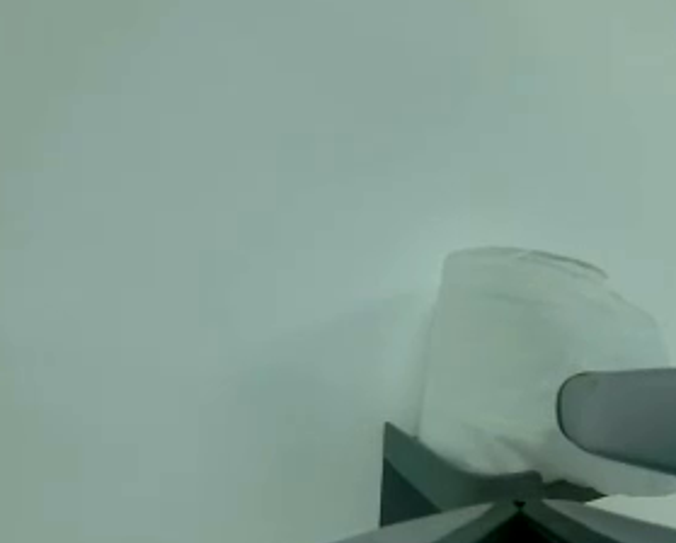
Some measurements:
<question>What's the depth of pixel column 282, row 156 in this frame in inches?</question>
<answer>9</answer>
<question>So how far away from us is pixel column 374, row 403 in this picture in inches?</question>
<answer>8</answer>
<question>Is pixel column 192, row 391 more in the foreground than pixel column 430, row 241? (yes/no)</question>
<answer>yes</answer>
<question>At what distance from the camera does pixel column 488, row 122 appear in inches?</question>
<answer>10</answer>
<question>How far does pixel column 459, row 112 lie from the point of view of this shot in inches?</question>
<answer>10</answer>
<question>Estimate the distance that separates pixel column 192, row 391 and pixel column 459, row 112. Report lengths in inches.</question>
<answer>9</answer>
<question>Does pixel column 282, row 183 fall at a range of less than 5 in from the camera? (yes/no)</question>
<answer>no</answer>
